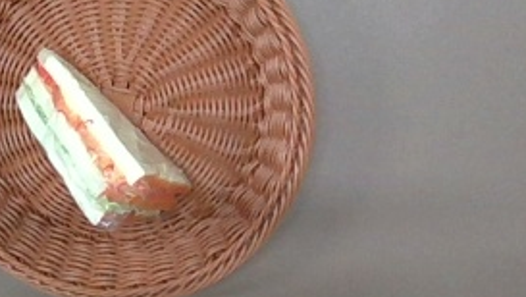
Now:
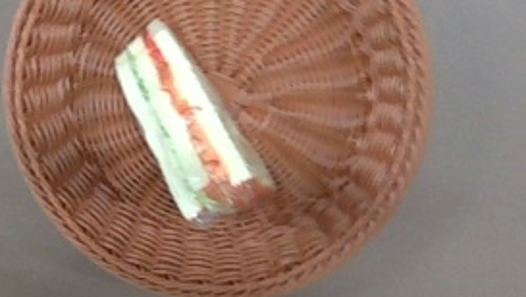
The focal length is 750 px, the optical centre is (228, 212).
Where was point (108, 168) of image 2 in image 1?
[34, 197]
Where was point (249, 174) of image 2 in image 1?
[144, 172]
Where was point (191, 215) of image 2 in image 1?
[96, 220]
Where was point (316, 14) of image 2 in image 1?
[193, 14]
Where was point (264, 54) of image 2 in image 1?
[152, 61]
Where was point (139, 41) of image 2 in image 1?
[33, 71]
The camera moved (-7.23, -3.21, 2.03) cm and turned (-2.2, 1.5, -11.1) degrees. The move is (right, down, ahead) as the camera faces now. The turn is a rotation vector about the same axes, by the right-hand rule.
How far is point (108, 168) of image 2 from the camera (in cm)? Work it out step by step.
In image 1: (34, 197)
Lens distortion: small
Without the rotation = (34, 197) rotated by (2.2, -1.5, 11.1) degrees = (22, 129)
Parallax in x = 22 − 108 = -86 px
Pixels from centre = 22 − 228 = -206 px
Depth = (focal length × move right − pixels from centre × move ahead) / parallax = (750 × (-7.23) − (-206) × 2.03) / (-86) = (-5422.5 − (-418.18)) / (-86) = -5004.32 / (-86) = 58.2 cm
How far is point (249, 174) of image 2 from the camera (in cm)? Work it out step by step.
In image 1: (144, 172)
Lens distortion: small
Without the rotation = (144, 172) rotated by (2.2, -1.5, 11.1) degrees = (136, 126)
Parallax in x = 136 − 249 = -113 px
Pixels from centre = 136 − 228 = -92 px
Depth = (focal length × move right − pixels from centre × move ahead) / parallax = (750 × (-7.23) − (-92) × 2.03) / (-113) = (-5422.5 − (-186.76)) / (-113) = -5235.74 / (-113) = 46.3 cm
